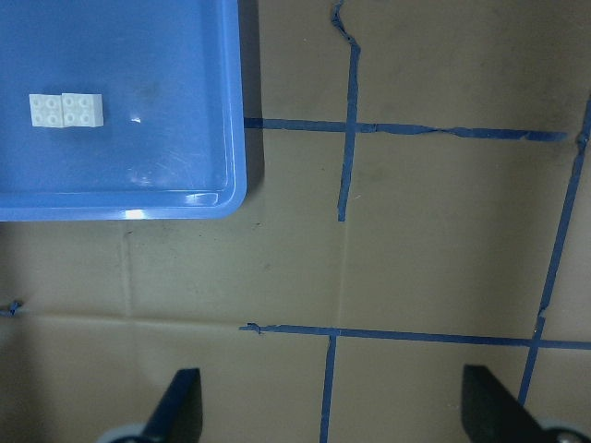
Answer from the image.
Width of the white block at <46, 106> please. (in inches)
1.3 in
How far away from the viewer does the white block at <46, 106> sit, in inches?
17.1 in
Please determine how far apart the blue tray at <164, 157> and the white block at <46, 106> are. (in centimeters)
12.4 cm
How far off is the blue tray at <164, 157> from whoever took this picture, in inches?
18.2 in
